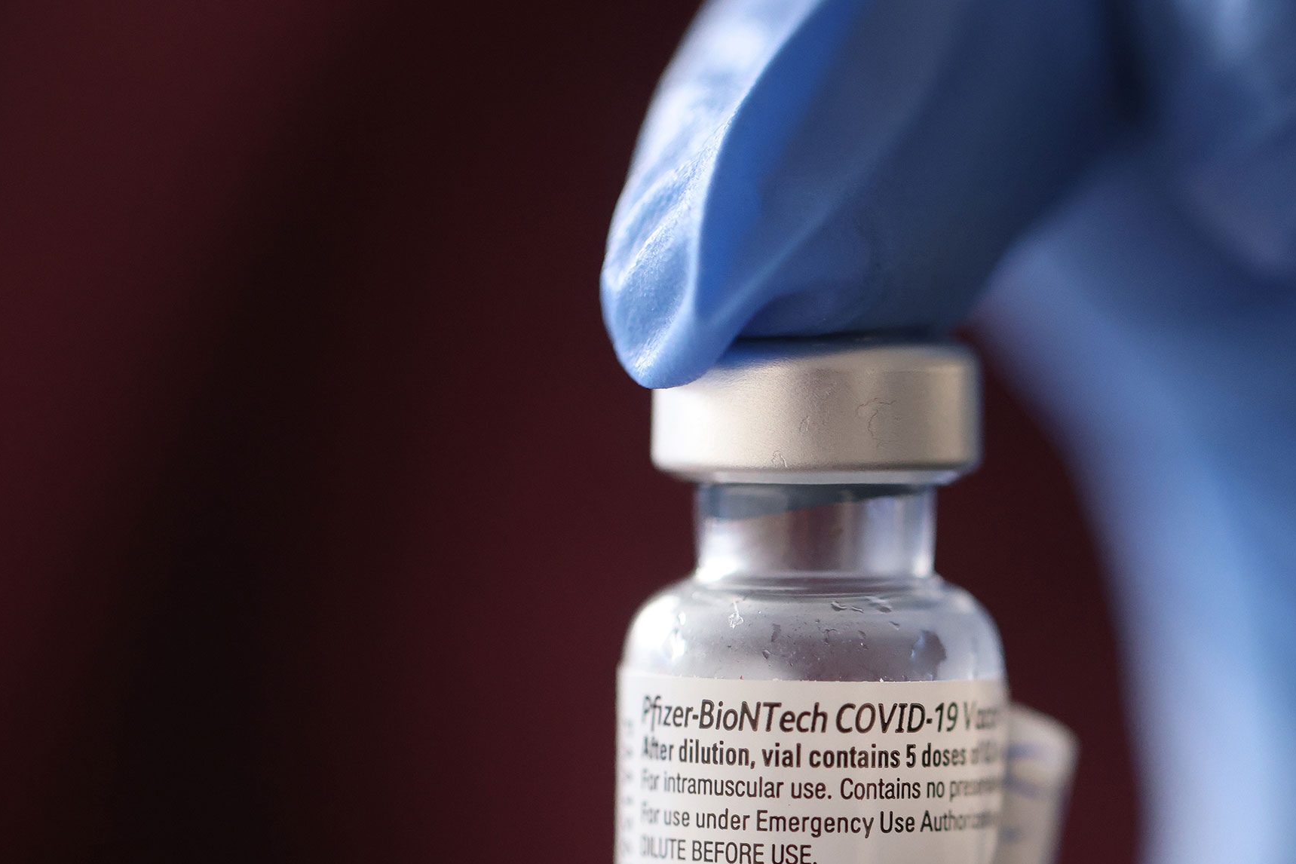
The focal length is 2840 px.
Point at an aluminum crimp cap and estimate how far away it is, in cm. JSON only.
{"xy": [824, 415], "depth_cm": 11.5}
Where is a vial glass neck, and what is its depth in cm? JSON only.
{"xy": [815, 534], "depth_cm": 12.0}
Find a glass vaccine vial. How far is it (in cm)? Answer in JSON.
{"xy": [817, 754], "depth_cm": 11.5}
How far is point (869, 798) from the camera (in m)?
0.116
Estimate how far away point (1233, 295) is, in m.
0.147
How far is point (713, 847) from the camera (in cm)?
11.7
